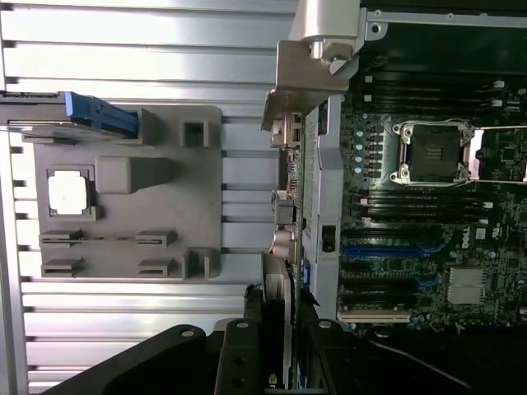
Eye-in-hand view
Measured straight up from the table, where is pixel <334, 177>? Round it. 17 centimeters
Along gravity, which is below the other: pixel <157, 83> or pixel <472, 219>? Pixel <157, 83>
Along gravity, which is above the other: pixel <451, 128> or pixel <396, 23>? Pixel <396, 23>
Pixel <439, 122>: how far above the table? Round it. 2 centimeters
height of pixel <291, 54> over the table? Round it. 28 centimeters
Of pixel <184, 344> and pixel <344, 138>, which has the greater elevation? Pixel <184, 344>
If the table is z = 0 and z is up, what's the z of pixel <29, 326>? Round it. 0 centimeters
